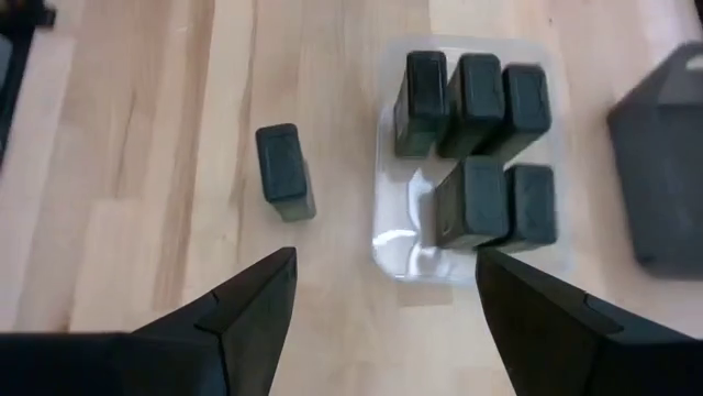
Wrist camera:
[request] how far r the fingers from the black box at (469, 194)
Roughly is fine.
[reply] 156 millimeters.
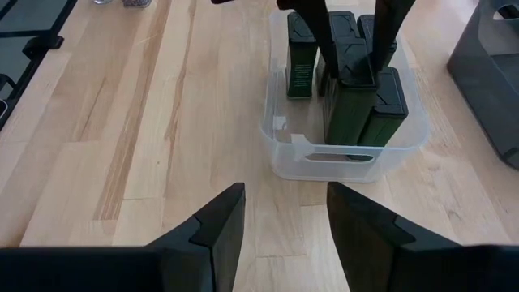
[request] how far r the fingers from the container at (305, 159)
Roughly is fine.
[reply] 139 millimeters.
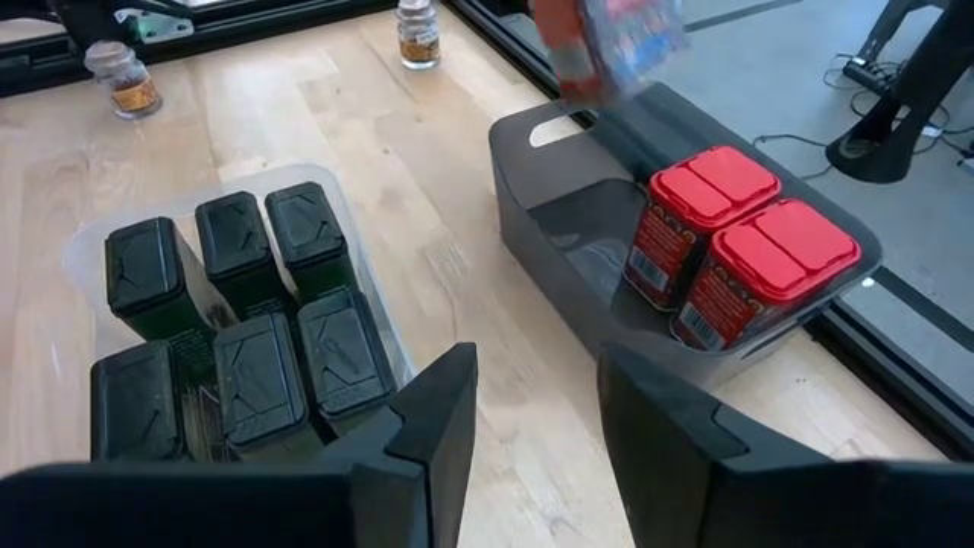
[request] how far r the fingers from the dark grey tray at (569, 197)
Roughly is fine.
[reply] 296 millimeters.
